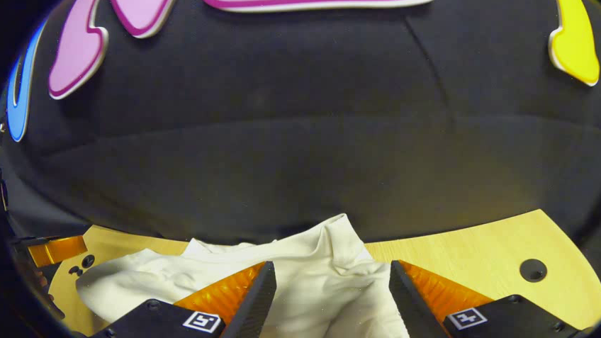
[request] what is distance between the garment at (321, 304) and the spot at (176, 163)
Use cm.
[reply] 25.5 cm
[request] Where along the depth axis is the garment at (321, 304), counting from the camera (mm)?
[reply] 233 mm
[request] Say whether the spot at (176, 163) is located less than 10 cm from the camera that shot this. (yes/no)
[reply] no
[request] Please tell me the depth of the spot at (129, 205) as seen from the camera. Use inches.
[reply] 12.0 in
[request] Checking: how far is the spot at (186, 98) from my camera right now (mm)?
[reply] 182 mm
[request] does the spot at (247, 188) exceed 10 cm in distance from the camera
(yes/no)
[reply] yes
